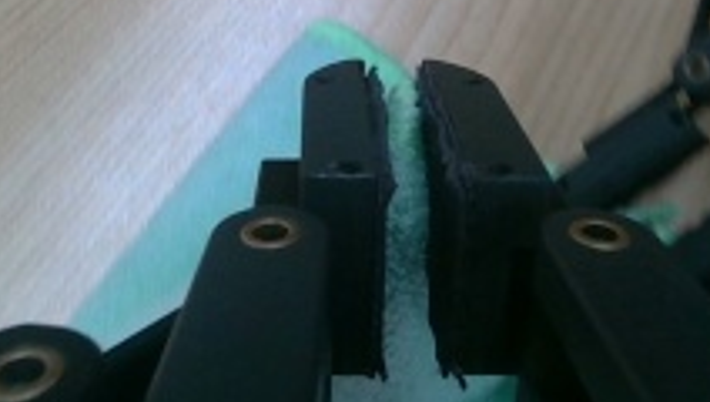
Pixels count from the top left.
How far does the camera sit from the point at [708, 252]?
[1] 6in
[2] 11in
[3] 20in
1
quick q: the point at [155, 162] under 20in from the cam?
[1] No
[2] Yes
2
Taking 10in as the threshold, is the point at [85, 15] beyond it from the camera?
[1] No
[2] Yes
1
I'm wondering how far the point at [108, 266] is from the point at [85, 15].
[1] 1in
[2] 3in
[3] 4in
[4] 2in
2
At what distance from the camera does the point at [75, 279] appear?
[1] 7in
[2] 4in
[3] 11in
1
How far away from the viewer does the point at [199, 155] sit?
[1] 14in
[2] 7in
2
